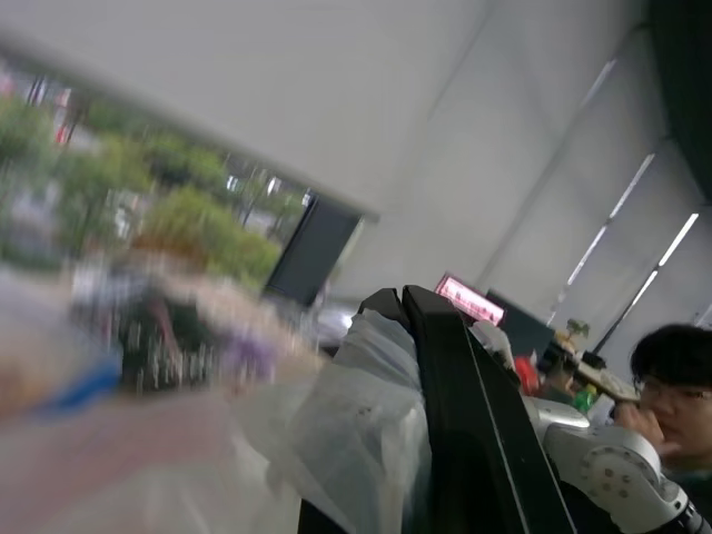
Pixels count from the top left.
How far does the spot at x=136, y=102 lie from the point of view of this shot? approximately 83.8 cm
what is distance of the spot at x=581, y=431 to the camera approximately 40.5 cm
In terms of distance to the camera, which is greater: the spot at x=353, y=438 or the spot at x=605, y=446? the spot at x=605, y=446
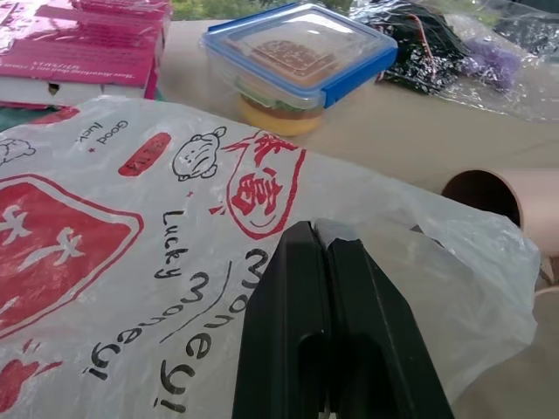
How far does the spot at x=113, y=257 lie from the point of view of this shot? approximately 13.5 cm
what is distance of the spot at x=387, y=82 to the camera approximately 46.8 cm
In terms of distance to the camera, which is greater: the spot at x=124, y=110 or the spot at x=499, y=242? the spot at x=124, y=110
